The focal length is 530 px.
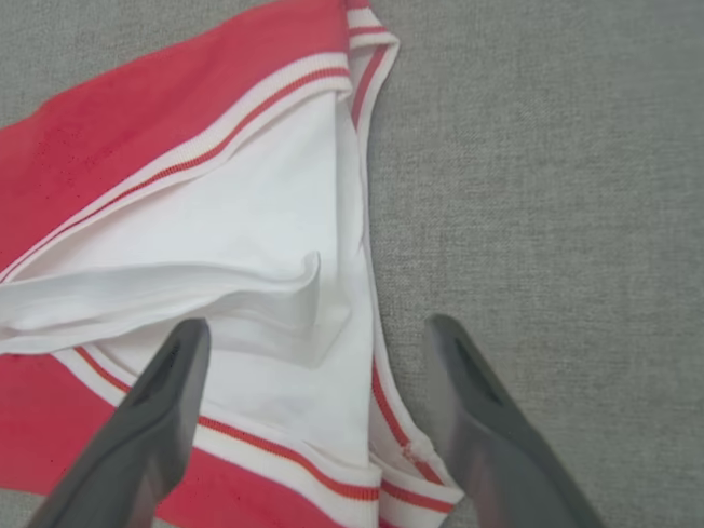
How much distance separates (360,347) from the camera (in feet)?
0.50

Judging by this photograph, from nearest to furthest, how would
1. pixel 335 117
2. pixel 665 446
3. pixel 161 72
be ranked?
pixel 665 446 < pixel 335 117 < pixel 161 72

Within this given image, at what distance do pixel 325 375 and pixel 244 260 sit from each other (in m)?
0.04

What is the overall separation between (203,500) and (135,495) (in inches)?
4.48

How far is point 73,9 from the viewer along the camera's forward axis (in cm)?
23.5

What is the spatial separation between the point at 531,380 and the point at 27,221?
19.5 centimetres

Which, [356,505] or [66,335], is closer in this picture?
[356,505]

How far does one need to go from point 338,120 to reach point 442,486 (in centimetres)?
10.9

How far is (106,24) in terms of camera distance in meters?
0.23

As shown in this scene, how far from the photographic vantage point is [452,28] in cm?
17.0

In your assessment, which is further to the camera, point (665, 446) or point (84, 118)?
point (84, 118)

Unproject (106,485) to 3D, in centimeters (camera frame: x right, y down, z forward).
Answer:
(-3.1, 2.8, 6.4)

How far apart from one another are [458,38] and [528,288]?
81 mm

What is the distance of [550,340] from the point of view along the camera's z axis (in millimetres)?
144

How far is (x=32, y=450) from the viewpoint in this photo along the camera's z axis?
0.19m

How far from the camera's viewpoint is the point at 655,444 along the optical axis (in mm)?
134

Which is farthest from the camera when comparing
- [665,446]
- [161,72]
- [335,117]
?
[161,72]

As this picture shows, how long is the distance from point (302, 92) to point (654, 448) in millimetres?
134

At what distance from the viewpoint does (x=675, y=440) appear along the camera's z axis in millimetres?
133

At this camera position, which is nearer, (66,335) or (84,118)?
(66,335)

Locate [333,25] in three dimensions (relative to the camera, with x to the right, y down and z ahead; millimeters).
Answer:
(-6, -73, 163)

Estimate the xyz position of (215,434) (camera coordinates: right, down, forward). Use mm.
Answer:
(-44, 54, 164)

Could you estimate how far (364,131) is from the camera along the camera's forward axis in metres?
0.17
